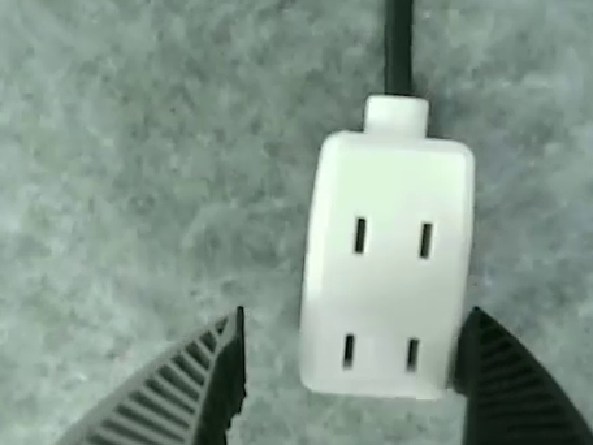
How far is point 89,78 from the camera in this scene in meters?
0.11

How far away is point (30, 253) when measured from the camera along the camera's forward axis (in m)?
0.12

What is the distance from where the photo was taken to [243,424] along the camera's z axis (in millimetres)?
128

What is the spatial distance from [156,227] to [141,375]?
0.03 meters

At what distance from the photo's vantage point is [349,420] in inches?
4.98

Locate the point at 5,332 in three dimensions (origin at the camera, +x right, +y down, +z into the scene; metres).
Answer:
(-0.061, 0.023, 0.125)

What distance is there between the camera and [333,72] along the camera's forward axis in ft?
0.35

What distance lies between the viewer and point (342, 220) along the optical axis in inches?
4.01

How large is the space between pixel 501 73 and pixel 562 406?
0.184ft

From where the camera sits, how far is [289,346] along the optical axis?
0.12m

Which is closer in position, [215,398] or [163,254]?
[215,398]

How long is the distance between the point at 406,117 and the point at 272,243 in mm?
35

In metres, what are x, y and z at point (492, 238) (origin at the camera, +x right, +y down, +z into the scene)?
(0.037, 0.003, 0.113)

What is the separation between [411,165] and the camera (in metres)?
0.10

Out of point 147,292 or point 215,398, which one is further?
point 147,292

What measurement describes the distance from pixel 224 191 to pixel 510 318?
62 mm
